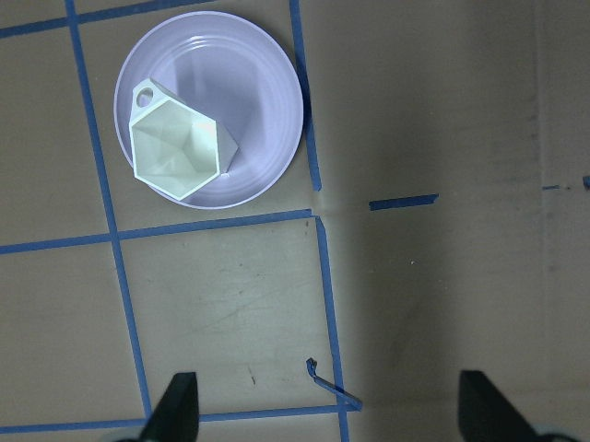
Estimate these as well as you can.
To be aimed dead at the cup at (x=176, y=153), I should move in my camera view up.
The side of the gripper that the plate at (x=266, y=110) is on is the left.
The cup at (x=176, y=153) lies to the gripper's left.
Relative to where the jaws point in the wrist view, the plate at (x=266, y=110) is 0.14 meters up.
The approach-axis offset between the TCP and the plate at (x=266, y=110) is 0.31 meters.
The cup at (x=176, y=153) lies ahead of the gripper tips, along the gripper axis, by 0.30 meters.
